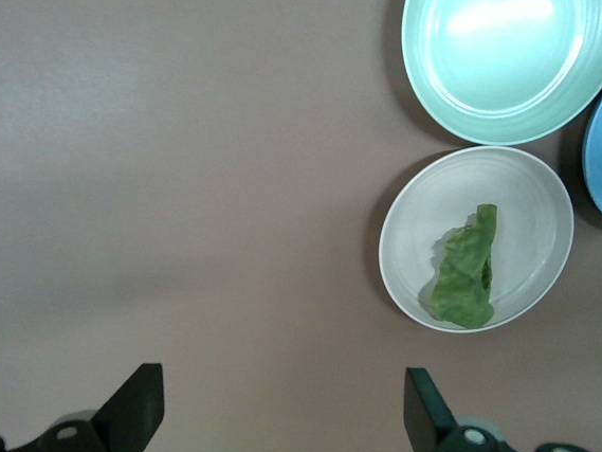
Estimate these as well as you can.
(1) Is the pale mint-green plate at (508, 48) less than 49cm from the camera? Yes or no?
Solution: Yes.
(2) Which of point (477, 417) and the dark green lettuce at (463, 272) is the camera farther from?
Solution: Point (477, 417).
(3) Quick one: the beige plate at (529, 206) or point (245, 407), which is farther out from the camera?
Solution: Point (245, 407).
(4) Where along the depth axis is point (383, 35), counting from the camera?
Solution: 36.5cm.
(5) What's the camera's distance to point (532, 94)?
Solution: 37.6cm.
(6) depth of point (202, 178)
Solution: 39.7cm.
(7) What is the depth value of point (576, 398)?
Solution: 50.0cm.
